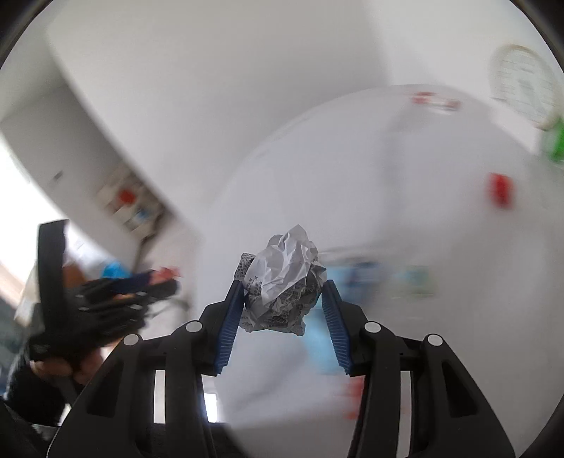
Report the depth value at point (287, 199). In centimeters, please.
46.9 cm.
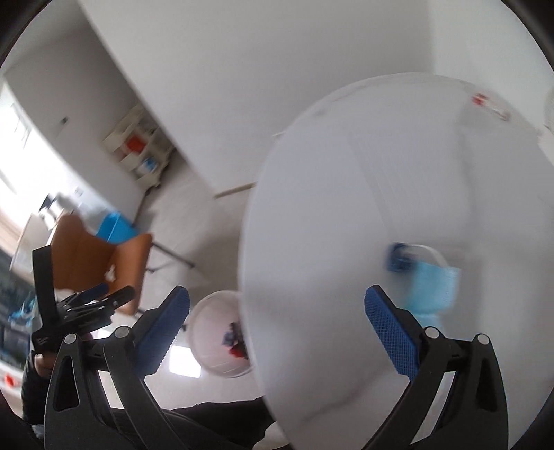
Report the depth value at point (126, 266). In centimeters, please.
93.1 cm.
